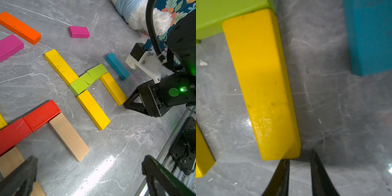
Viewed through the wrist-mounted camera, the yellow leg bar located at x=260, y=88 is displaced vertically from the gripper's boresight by 60mm up.
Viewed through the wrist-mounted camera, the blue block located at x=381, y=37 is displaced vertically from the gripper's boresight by 88mm up.
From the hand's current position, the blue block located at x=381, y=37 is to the right.
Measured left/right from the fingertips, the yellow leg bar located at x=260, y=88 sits 23mm left.
